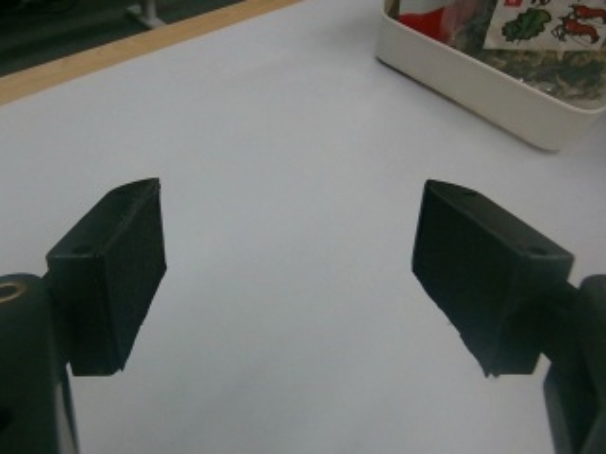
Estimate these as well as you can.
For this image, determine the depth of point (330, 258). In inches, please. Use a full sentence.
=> The distance between the lens and point (330, 258) is 10.9 in.
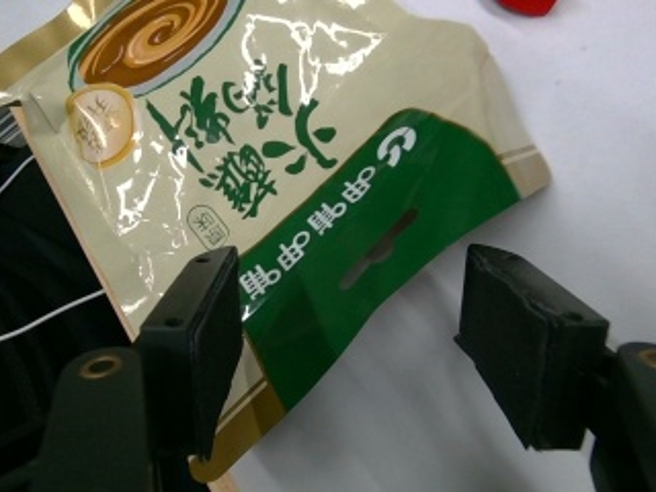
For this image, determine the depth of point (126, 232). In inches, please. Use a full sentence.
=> The distance between the lens and point (126, 232) is 5.6 in.
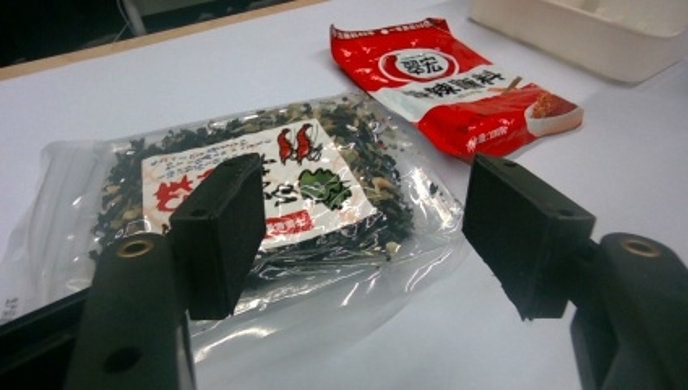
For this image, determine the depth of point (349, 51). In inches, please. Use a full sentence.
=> The distance between the lens and point (349, 51) is 13.9 in.
